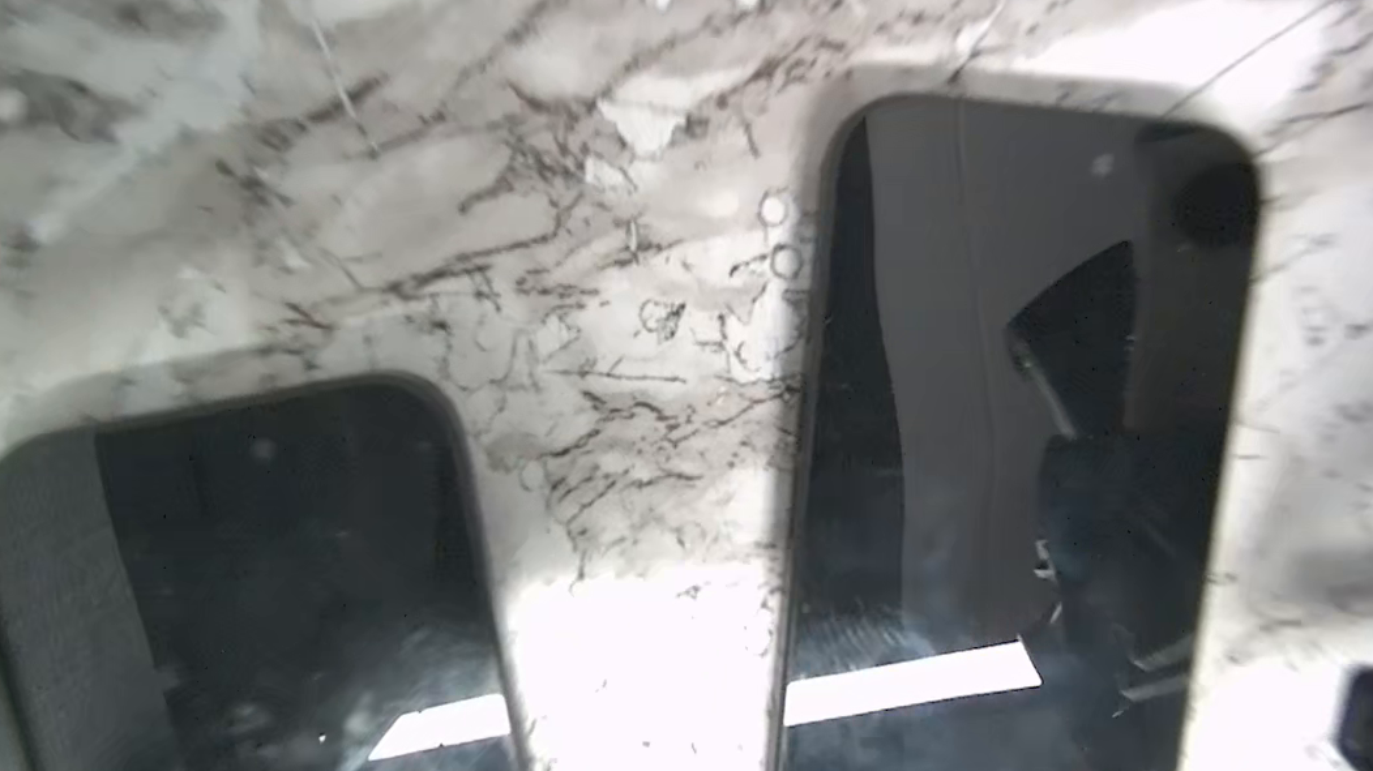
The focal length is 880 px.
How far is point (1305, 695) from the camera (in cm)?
16.2
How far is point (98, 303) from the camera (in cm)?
13.4
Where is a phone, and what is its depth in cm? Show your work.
Location: (1038, 245)
Opposite edges: (792, 547), (1202, 587)
Span in the image = √((1202 − 792)² + (587 − 547)²) = 412 px
Physical span ≈ 7.4 cm
Distance = focal length × physical span ÷ span in the image = 880 × 7.4 ÷ 412 = 15.8 cm
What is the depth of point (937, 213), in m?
0.144
